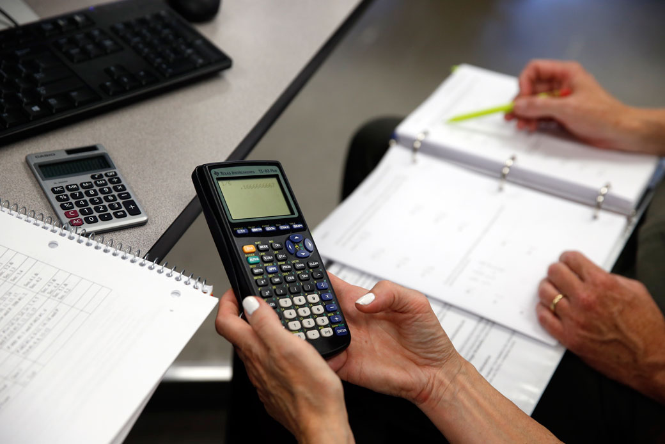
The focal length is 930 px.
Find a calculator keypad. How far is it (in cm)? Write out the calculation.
Position in the image: (293, 281)
Opposite edges: (251, 228), (332, 334)
Size in the image = sqrt((332 - 251)^2 + (334 - 228)^2) = 133 px
Real size: about 10.9 cm
Depth = focal length * real size / size in the image = 930 * 10.9 / 133 = 76.2 cm
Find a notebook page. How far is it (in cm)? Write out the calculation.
Position in the image: (463, 235)
Opposite edges: (328, 217), (610, 265)
Size in the image = sqrt((610 - 328)^2 + (265 - 217)^2) = 286 px
Real size: about 29.8 cm
Depth = focal length * real size / size in the image = 930 * 29.8 / 286 = 96.9 cm
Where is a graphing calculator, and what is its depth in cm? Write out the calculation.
Position in the image: (271, 247)
Opposite edges: (217, 164), (336, 352)
Size in the image = sqrt((336 - 217)^2 + (352 - 164)^2) = 222 px
Real size: about 18.6 cm
Depth = focal length * real size / size in the image = 930 * 18.6 / 222 = 77.9 cm
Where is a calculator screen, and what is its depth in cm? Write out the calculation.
Position in the image: (254, 197)
Opposite edges: (221, 192), (287, 202)
Size in the image = sqrt((287 - 221)^2 + (202 - 192)^2) = 67 px
Real size: about 5.7 cm
Depth = focal length * real size / size in the image = 930 * 5.7 / 67 = 79.1 cm
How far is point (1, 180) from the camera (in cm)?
78.4
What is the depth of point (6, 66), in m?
0.858
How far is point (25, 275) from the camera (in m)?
0.699
